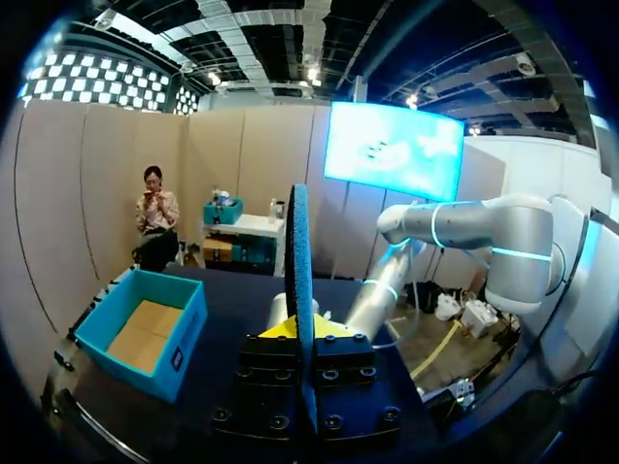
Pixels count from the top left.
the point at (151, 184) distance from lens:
144.7 cm
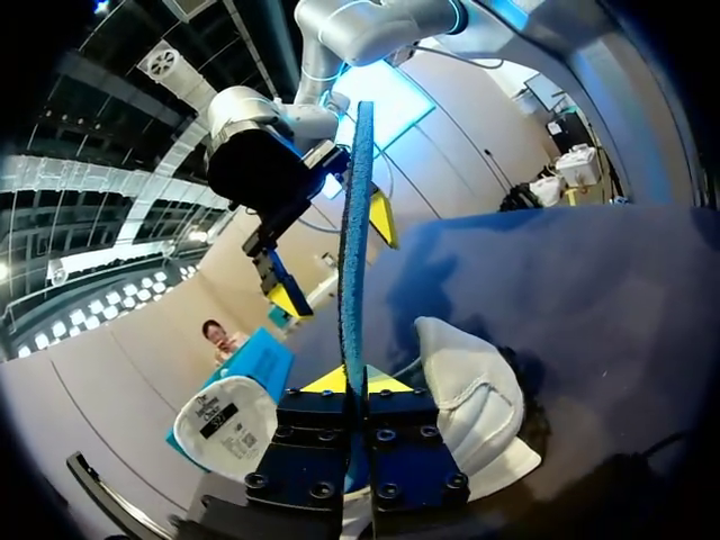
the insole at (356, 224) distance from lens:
7.6 cm
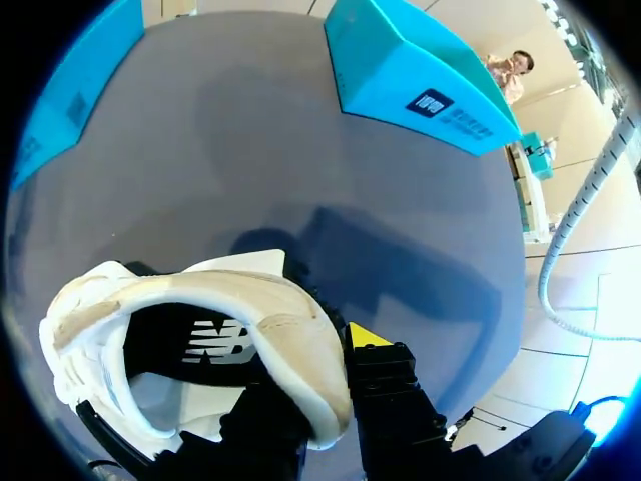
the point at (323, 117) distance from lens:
23.5 cm
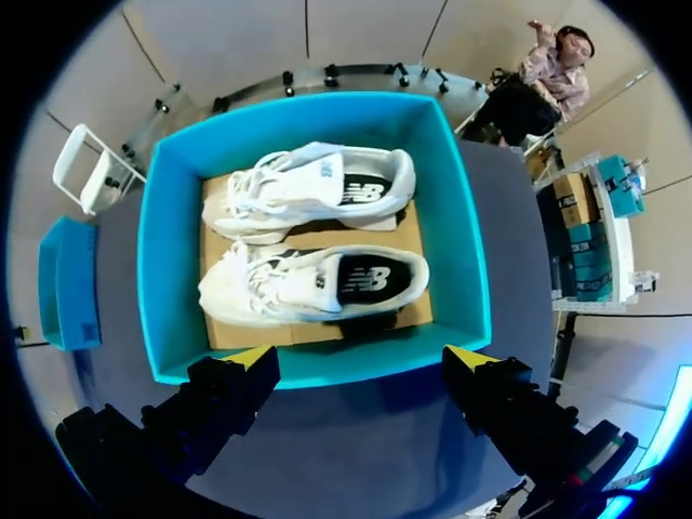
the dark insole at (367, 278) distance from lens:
28.2 cm
